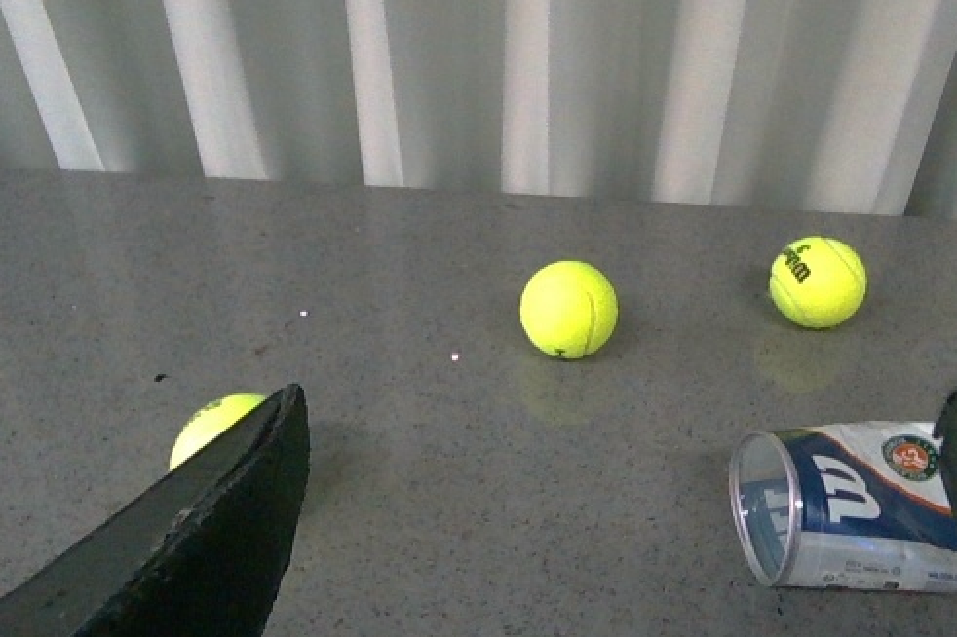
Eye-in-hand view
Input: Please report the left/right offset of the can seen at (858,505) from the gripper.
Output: Close to 13.9cm right.
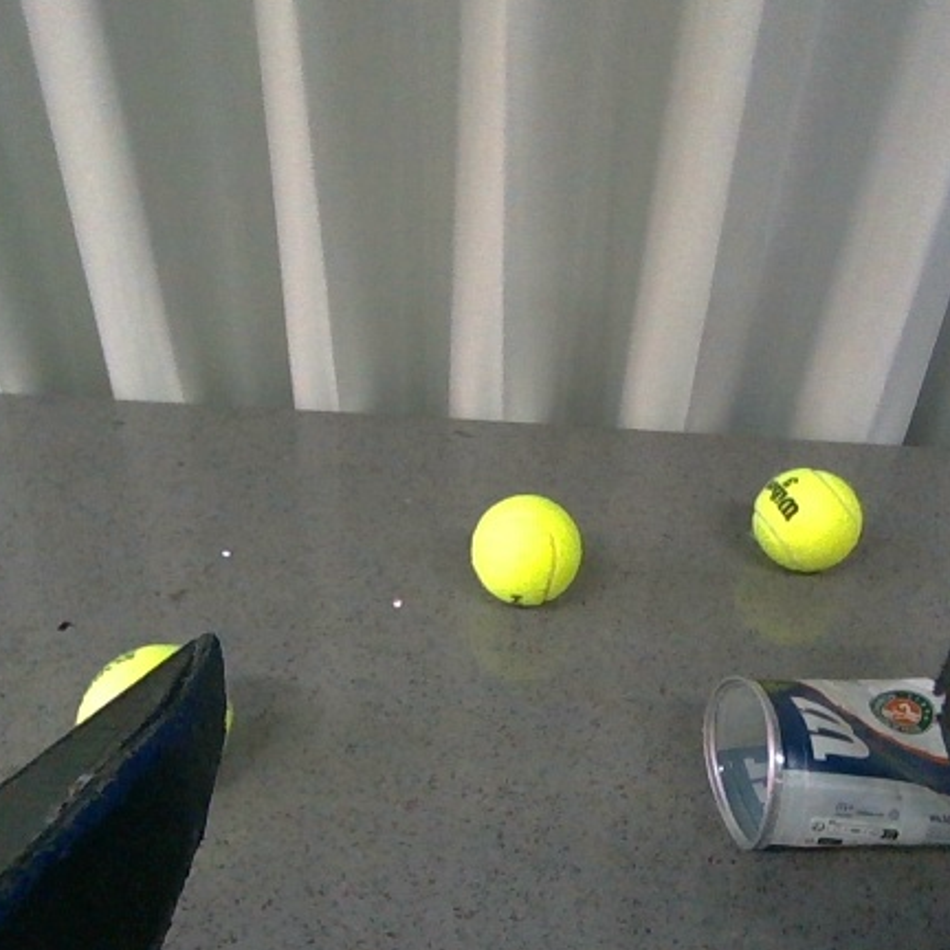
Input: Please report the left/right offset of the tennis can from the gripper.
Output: Close to 13.5cm right.
